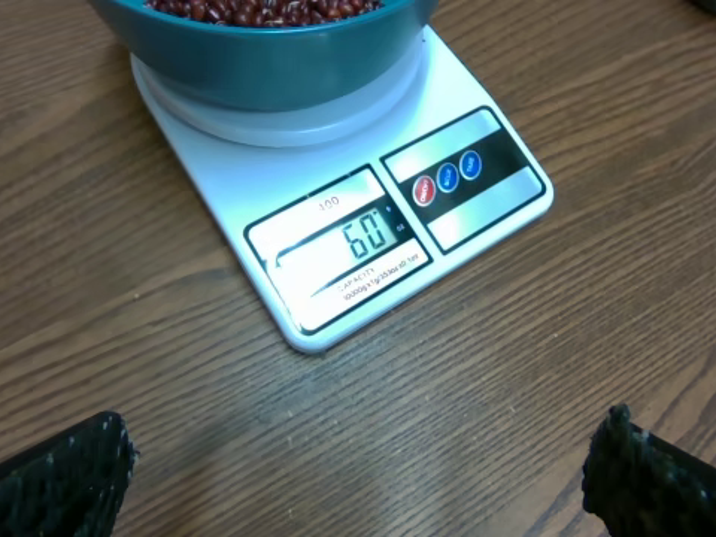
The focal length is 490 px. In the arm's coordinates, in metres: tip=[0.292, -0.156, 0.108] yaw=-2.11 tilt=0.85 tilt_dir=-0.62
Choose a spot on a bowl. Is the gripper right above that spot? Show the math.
Bowl: pixel (266, 69)
Going straight down, the gripper lands at: (340, 457)
Offset right in the picture ~ -0.033 m
Offset up in the picture ~ 0.121 m
Picture right, in the arm's axes = (cos(yaw), sin(yaw)) = (cos(-2.11), sin(-2.11)) = (-0.513, -0.858)
Picture up, in the arm's axes = (-sin(yaw), cos(yaw)) = (0.858, -0.513)
Move = offset right * picture right + offset up * picture up = -0.033 * (-0.513, -0.858) + 0.121 * (0.858, -0.513) = (0.121, -0.034) m
New position = tip + move = (0.292, -0.156) + (0.121, -0.034) = (0.413, -0.190) m
Distance to move = sqrt(0.121**2 + (-0.034)**2) = 0.126 m
Lined up (within 0.02 m)? 0.126 >= 0.02, so no
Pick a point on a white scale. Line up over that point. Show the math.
White scale: pixel (361, 188)
Going straight down, the gripper lands at: (340, 457)
Offset right in the picture ~ 0.004 m
Offset up in the picture ~ 0.116 m
Picture right, in the arm's axes = (cos(yaw), sin(yaw)) = (cos(-2.11), sin(-2.11)) = (-0.513, -0.858)
Picture up, in the arm's axes = (-sin(yaw), cos(yaw)) = (0.858, -0.513)
Move = offset right * picture right + offset up * picture up = 0.004 * (-0.513, -0.858) + 0.116 * (0.858, -0.513) = (0.097, -0.063) m
New position = tip + move = (0.292, -0.156) + (0.097, -0.063) = (0.389, -0.219) m
Distance to move = sqrt(0.097**2 + (-0.063)**2) = 0.116 m
Lined up before moving (within 0.02 m)? 0.116 >= 0.02, so no
